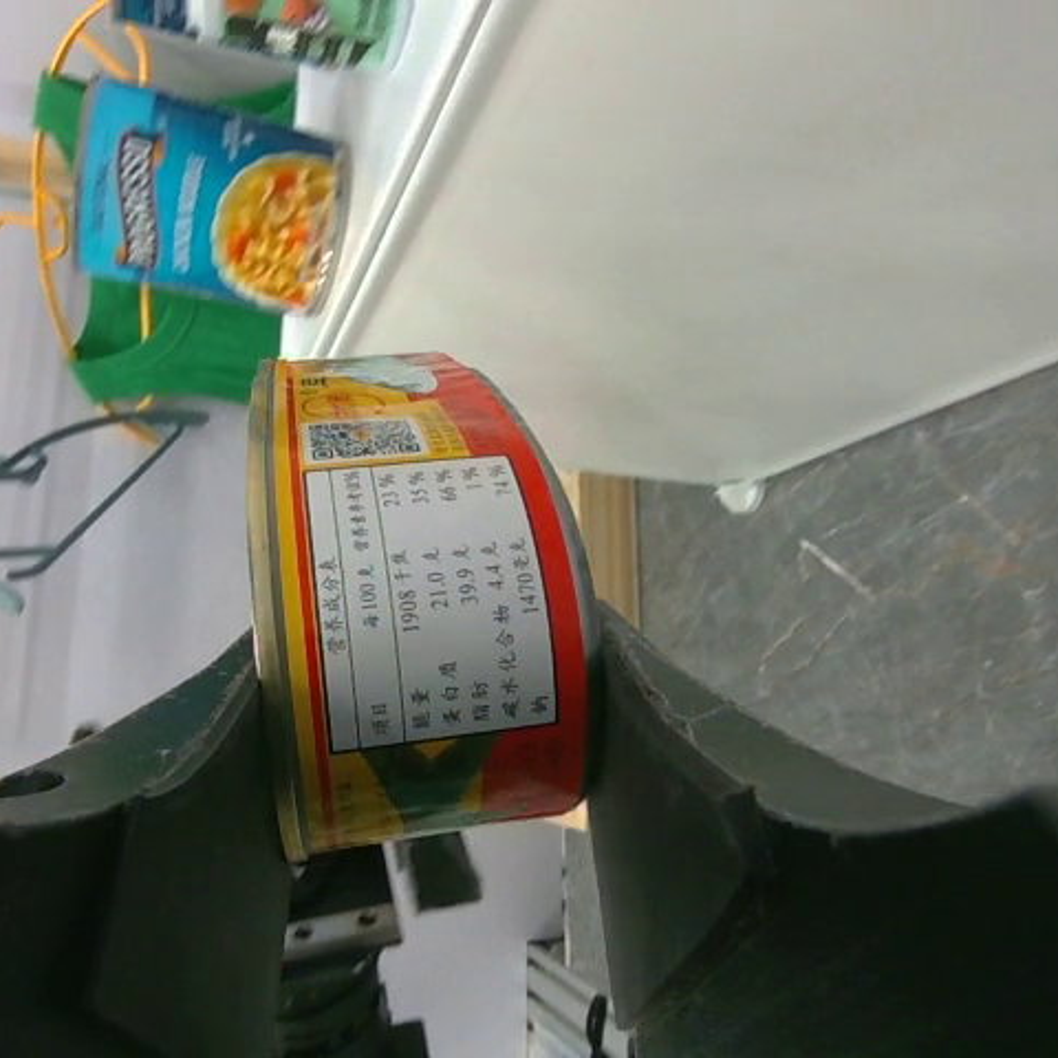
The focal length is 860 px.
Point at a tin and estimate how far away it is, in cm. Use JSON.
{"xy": [428, 633], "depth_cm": 11.5}
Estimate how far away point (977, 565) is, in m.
0.406
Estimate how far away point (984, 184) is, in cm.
24.5
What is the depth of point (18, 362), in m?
0.788
